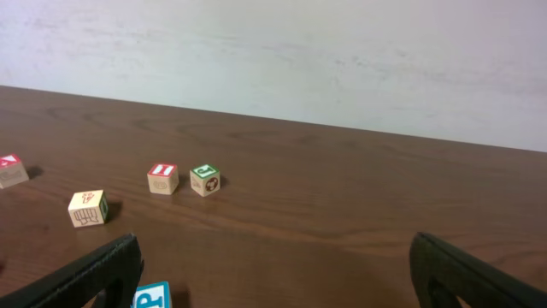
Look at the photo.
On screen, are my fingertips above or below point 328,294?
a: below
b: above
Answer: b: above
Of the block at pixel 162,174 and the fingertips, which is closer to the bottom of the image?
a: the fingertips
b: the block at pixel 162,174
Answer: a: the fingertips
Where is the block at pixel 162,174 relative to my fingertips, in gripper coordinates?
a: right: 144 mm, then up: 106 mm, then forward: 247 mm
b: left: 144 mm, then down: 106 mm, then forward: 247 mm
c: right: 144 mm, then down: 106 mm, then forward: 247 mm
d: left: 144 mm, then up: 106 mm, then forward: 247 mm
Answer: b: left: 144 mm, then down: 106 mm, then forward: 247 mm
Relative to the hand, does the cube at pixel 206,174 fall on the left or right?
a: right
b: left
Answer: b: left
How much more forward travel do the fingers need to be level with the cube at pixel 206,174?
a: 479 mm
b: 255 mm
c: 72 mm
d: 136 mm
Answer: b: 255 mm
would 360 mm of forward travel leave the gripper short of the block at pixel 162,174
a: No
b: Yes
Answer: a: No
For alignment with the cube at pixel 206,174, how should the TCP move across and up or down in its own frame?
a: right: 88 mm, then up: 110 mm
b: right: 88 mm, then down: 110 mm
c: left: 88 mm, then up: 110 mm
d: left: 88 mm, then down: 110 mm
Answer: d: left: 88 mm, then down: 110 mm
